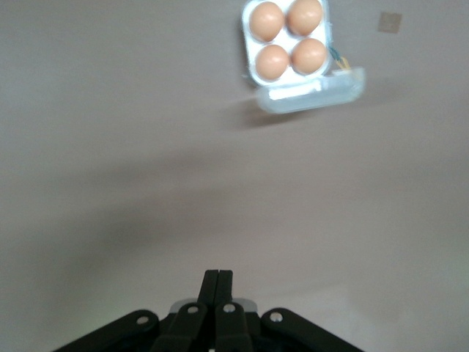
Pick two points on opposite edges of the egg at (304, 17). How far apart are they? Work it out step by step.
Real span ≈ 3.9 cm
Edge pixels: (287, 17), (322, 17)
Span in pixels = 322 − 287 = 35 px
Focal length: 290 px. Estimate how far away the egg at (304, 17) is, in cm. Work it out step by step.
Distance from the camera = focal length × real span ÷ span in pixels = 290 × 3.9 ÷ 35 = 32.3 cm
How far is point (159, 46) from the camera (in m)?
0.36
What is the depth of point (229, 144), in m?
0.41
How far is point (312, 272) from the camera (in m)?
0.48
